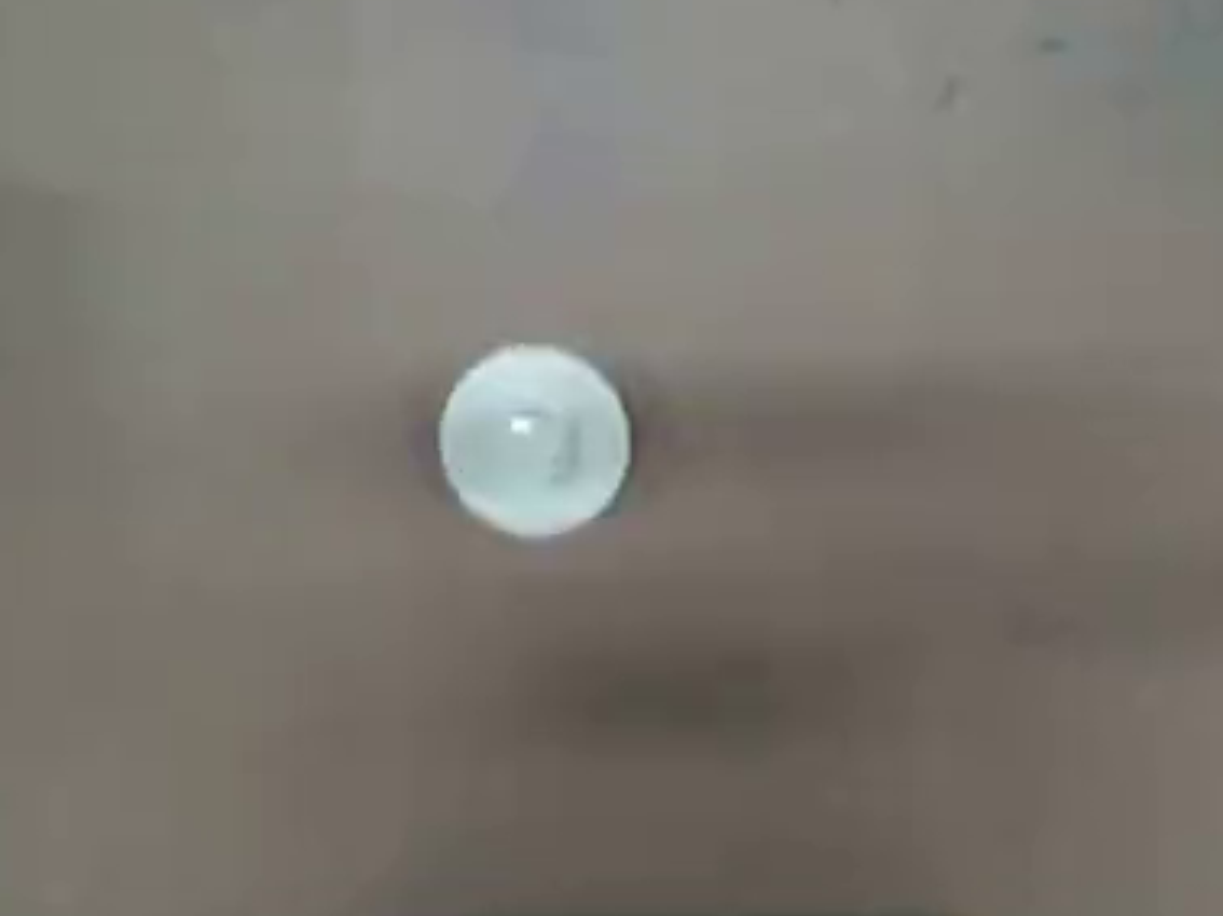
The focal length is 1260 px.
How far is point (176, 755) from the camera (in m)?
0.434
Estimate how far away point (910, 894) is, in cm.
45.4
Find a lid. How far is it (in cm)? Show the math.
Location: (538, 438)
Edges: (438, 441), (632, 441)
Size in pixels = 632 - 438 = 194 px
Actual size ~ 6.2 cm
Depth = focal length * actual size / size in pixels = 1260 * 6.2 / 194 = 40.3 cm
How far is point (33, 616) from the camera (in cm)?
41.9
